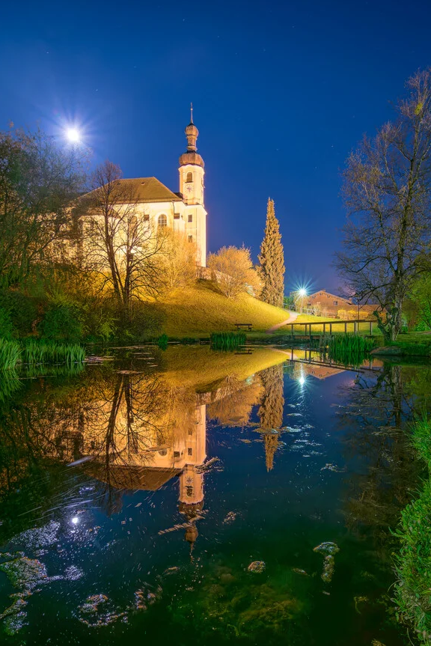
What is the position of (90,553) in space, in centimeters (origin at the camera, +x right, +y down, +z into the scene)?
(-101, 186, 289)

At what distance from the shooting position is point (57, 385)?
10.7m

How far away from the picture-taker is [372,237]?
20.1 m

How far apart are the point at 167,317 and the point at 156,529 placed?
3664 cm

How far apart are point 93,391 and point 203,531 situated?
729 centimetres

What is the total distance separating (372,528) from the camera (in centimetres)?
324

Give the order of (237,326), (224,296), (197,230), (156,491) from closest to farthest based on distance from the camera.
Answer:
(156,491), (237,326), (224,296), (197,230)

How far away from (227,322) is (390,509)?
39.1 metres

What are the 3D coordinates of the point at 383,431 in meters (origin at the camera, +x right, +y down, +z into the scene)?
(2.91, 1.88, 6.25)

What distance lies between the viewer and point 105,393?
31.5 feet

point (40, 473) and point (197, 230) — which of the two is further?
point (197, 230)

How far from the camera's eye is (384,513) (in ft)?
11.4

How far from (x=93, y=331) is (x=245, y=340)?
15.1 m

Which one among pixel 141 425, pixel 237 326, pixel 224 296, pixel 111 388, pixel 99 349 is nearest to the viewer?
pixel 141 425

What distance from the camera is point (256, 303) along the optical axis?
5459 centimetres

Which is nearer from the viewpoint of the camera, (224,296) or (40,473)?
(40,473)

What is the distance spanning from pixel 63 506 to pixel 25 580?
1.09 meters

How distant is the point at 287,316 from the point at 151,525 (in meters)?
54.2

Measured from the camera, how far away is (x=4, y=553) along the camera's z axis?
9.64 feet

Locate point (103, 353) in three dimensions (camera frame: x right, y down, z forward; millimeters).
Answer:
(-6490, 1818, 21501)

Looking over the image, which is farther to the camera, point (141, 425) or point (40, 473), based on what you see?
point (141, 425)

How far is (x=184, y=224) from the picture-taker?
61547 mm

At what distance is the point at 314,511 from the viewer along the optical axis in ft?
11.8
